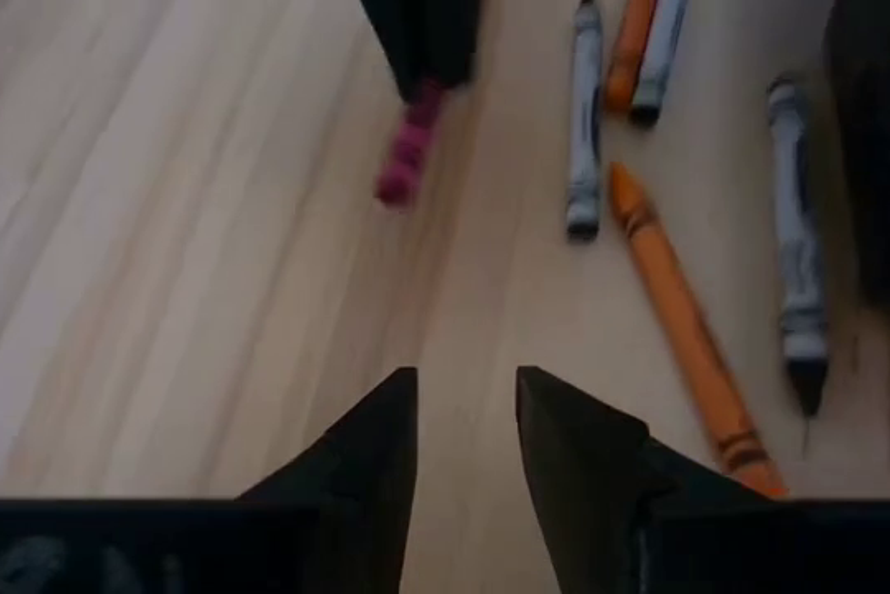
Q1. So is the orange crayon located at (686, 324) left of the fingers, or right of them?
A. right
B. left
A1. A.

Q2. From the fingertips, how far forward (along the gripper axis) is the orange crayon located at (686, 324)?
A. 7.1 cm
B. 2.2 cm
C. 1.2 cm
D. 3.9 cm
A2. B.

